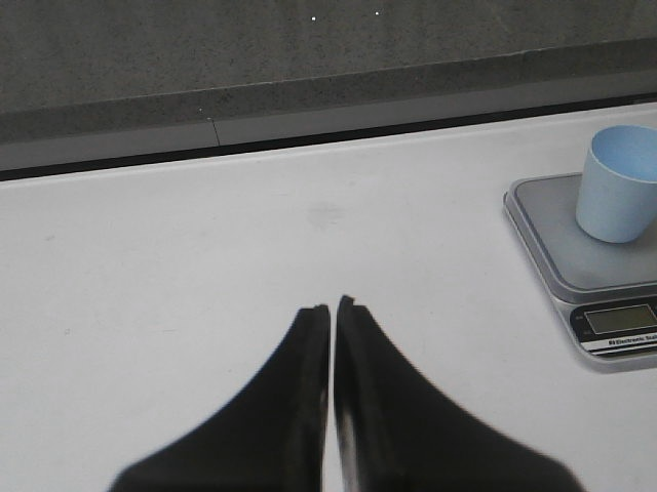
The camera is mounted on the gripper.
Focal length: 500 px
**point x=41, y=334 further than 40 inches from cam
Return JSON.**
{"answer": false}

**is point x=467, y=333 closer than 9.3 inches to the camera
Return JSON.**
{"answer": false}

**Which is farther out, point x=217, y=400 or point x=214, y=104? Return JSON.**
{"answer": "point x=214, y=104"}

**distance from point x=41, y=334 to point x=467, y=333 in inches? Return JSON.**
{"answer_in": 15.3}

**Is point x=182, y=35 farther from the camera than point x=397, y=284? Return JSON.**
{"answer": true}

